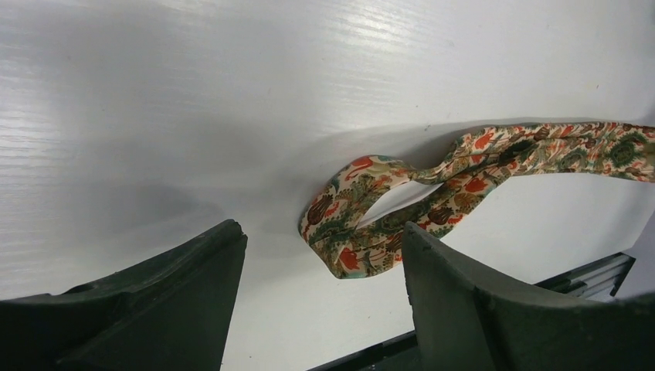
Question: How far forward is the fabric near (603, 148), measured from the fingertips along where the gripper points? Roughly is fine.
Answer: 7 inches.

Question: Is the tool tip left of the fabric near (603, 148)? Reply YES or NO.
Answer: YES.

